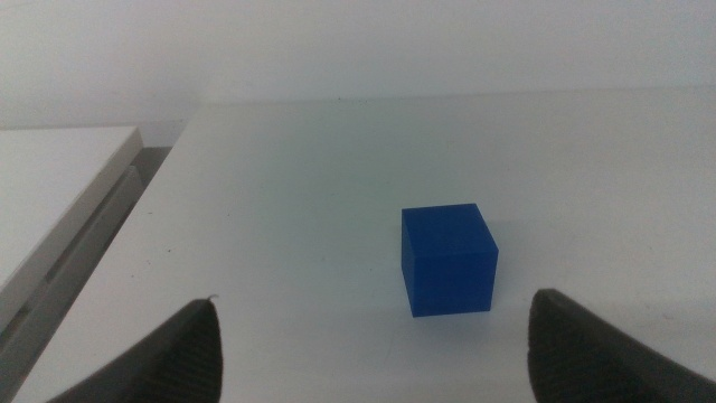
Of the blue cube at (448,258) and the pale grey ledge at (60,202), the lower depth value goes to the blue cube.
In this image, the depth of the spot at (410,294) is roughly thirty-two centimetres.
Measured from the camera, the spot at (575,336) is nine centimetres away.
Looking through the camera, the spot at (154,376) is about nine centimetres away.
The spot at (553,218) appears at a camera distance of forty centimetres.
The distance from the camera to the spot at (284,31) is fifty-seven centimetres.
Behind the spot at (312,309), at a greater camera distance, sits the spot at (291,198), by eleven centimetres.
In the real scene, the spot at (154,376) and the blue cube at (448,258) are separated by twenty-two centimetres, point to point.
